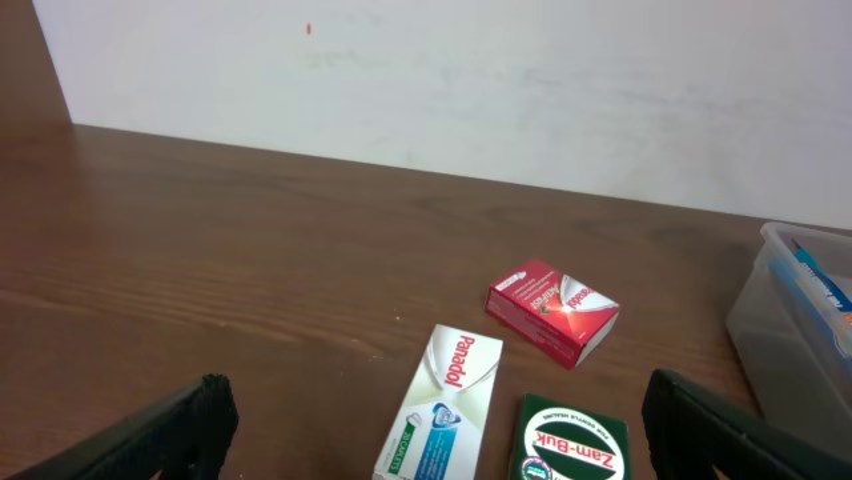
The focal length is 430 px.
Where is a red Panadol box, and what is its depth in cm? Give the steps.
Location: (551, 308)
Opposite edges: (506, 276), (599, 341)
Apparent size = √((599 − 506)² + (341 − 276)²) = 113 px
Actual size ≈ 8.8 cm
Distance from the camera = focal length × actual size ÷ apparent size = 430 × 8.8 ÷ 113 = 33.5 cm
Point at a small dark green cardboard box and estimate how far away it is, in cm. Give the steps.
Location: (573, 446)
Opposite edges: (515, 436), (627, 436)
Apparent size = 627 − 515 = 112 px
Actual size ≈ 6.8 cm
Distance from the camera = focal length × actual size ÷ apparent size = 430 × 6.8 ÷ 112 = 26.1 cm
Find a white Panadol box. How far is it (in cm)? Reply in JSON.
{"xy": [430, 452], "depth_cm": 23.1}
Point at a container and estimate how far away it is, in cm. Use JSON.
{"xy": [788, 326], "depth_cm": 30.2}
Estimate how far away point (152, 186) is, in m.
0.501
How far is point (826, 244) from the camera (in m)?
0.353
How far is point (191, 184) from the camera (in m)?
0.510
